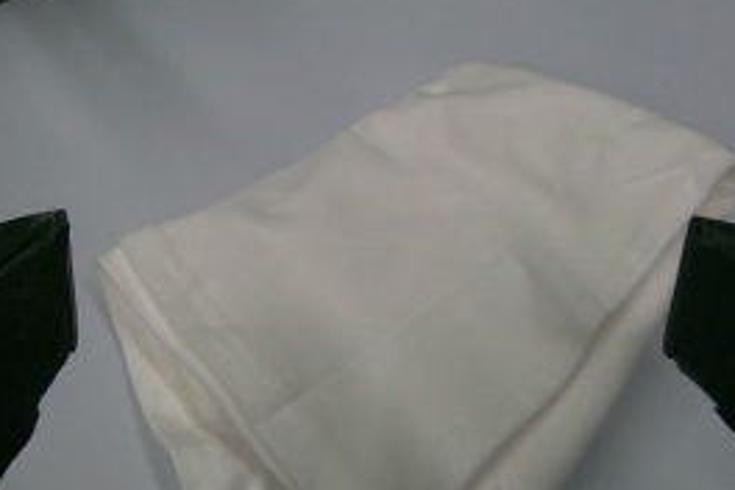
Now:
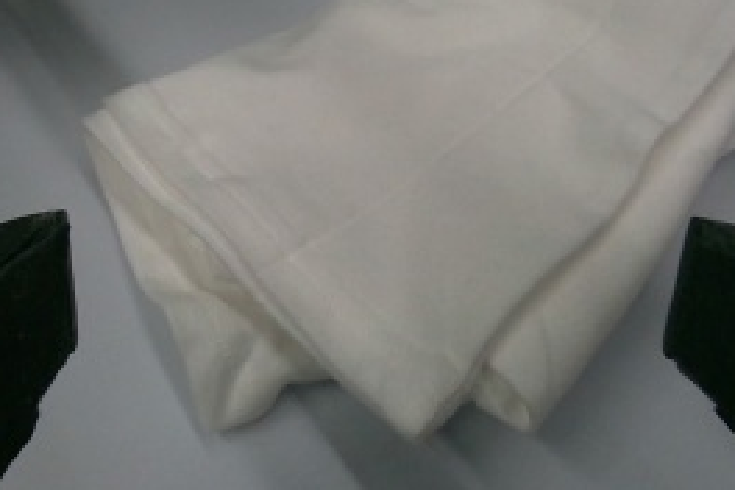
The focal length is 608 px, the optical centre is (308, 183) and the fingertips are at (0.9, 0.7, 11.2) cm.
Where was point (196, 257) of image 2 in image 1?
[198, 396]
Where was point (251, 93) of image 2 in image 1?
[251, 243]
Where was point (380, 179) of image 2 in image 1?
[363, 336]
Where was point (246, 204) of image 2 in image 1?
[245, 356]
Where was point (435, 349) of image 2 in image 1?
out of view
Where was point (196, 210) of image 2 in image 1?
[201, 358]
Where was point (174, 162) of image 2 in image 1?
[180, 308]
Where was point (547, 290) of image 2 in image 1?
[504, 457]
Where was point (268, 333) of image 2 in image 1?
[262, 477]
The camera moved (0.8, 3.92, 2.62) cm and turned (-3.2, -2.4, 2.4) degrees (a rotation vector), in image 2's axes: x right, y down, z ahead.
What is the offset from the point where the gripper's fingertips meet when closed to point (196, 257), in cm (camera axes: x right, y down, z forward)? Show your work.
Same point in image 1: (198, 396)
Lens distortion: small
Without the rotation = (198, 396) rotated by (3.2, 2.4, -2.4) degrees = (234, 361)
Shift in y = 361 - 257 = 104 px
Pixels from centre = 361 - 183 = 178 px
Depth = (focal length · move down - pixels from centre · move ahead) / shift = (608 · 3.92 - 178 · 2.62) / 104 = (2383.36 - 466.36) / 104 = 1917 / 104 = 18.4 cm
Right of the camera = (x - centre x) · depth / focal length = (196 - 308) · 18.4 / 608 = -3.4 cm
Down from the camera = (y - centre y) · depth / focal length = (257 - 183) · 18.4 / 608 = 2.2 cm
From the fingertips = (right, down, depth) - fingertips = (-3.4, 2.2, 18.4) - (0.9, 0.7, 11.2) = (-4.3, 1.5, 7.2) cm
Is that point where the fingertips would close? no
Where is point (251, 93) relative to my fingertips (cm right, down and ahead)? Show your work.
Same point in image 1: (251, 243)
Lens distortion: small
Without the rotation = (251, 243) rotated by (3.2, 2.4, -2.4) degrees = (279, 211)
Shift in y = 211 - 93 = 118 px
Pixels from centre = 211 - 183 = 28 px
Depth = (focal length · move down - pixels from centre · move ahead) / shift = (608 · 3.92 - 28 · 2.62) / 118 = (2383.36 - 73.36) / 118 = 2310 / 118 = 19.6 cm
Right of the camera = (x - centre x) · depth / focal length = (251 - 308) · 19.6 / 608 = -1.8 cm
Down from the camera = (y - centre y) · depth / focal length = (93 - 183) · 19.6 / 608 = -2.9 cm
From the fingertips = (right, down, depth) - fingertips = (-1.8, -2.9, 19.6) - (0.9, 0.7, 11.2) = (-2.7, -3.6, 8.4) cm
Is that point where the fingertips would close? no
